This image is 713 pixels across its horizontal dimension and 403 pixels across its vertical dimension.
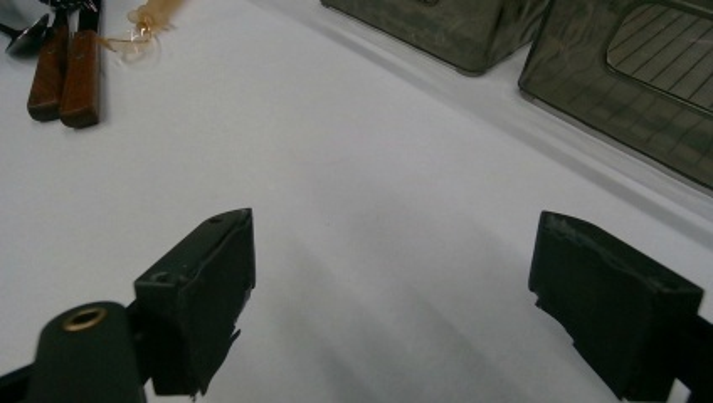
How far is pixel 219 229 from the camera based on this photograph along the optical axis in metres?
0.08

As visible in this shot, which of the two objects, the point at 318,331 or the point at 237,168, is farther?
the point at 237,168

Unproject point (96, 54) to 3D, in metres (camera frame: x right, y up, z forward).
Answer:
(-0.163, 0.092, 0.228)

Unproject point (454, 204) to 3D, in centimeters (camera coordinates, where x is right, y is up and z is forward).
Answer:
(4.2, -0.1, 15.4)

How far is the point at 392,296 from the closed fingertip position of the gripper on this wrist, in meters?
0.03

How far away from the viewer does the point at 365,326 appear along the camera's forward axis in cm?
12.3

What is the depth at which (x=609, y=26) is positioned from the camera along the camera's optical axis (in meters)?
0.16

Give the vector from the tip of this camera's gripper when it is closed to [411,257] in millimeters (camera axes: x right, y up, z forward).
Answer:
(12, -15, 27)

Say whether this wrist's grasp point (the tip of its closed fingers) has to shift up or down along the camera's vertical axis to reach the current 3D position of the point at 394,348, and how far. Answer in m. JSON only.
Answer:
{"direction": "down", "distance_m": 0.041}

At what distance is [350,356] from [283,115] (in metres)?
0.13

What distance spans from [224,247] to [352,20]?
233mm

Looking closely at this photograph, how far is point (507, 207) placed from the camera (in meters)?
0.15

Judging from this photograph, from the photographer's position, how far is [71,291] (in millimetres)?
134

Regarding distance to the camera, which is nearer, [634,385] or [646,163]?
[634,385]

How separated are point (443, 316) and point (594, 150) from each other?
11.7 centimetres

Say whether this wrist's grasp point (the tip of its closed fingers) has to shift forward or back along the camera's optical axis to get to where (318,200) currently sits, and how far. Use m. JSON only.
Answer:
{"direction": "forward", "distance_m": 0.046}

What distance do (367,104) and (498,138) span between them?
7.0 cm

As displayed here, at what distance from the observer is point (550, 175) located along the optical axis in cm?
16.3

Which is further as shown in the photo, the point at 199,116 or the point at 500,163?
the point at 199,116

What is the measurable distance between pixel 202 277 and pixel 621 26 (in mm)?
189

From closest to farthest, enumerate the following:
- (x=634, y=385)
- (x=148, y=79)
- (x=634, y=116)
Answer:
(x=634, y=385) < (x=634, y=116) < (x=148, y=79)

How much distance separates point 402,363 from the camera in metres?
0.12

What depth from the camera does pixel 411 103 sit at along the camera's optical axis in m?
0.20

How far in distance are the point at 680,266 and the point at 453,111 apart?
11.5 centimetres

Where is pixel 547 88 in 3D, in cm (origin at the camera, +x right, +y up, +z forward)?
(10.0, 5.9, 19.0)

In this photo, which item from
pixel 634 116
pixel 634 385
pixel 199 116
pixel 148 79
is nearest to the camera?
pixel 634 385

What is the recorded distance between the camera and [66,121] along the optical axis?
18.8 cm
